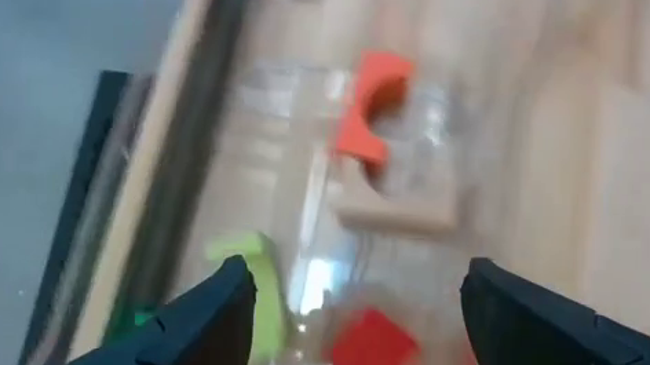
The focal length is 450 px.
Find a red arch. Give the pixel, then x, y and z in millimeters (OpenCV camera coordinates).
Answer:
(369,97), at (24, -46, 243)

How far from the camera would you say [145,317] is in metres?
0.231

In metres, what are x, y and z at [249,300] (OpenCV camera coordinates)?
(-0.017, 0.026, 0.097)

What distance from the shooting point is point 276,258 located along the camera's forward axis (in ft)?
0.821

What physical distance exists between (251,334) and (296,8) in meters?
0.247

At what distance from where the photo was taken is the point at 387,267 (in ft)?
0.810

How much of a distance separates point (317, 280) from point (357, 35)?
156 millimetres

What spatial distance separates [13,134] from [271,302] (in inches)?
52.92

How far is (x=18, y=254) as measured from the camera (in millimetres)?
1147

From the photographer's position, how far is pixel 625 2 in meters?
0.280

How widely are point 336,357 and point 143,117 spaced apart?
0.184 meters

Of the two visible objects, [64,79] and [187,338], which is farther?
[64,79]

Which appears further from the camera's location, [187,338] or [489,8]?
[489,8]

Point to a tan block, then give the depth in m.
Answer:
(401, 207), 0.222 m

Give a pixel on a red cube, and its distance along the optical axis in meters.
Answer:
[373, 351], 0.180 meters

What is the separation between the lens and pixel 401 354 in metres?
0.178

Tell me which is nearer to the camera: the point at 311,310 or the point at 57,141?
the point at 311,310

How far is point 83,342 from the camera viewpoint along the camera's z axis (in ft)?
0.762

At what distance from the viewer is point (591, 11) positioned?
280mm

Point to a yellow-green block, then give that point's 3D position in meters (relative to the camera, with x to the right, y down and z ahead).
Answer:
[267, 307], at (-0.030, 0.066, 0.230)

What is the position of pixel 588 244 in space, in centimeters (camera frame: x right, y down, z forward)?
(14.4, 3.4, 24.3)
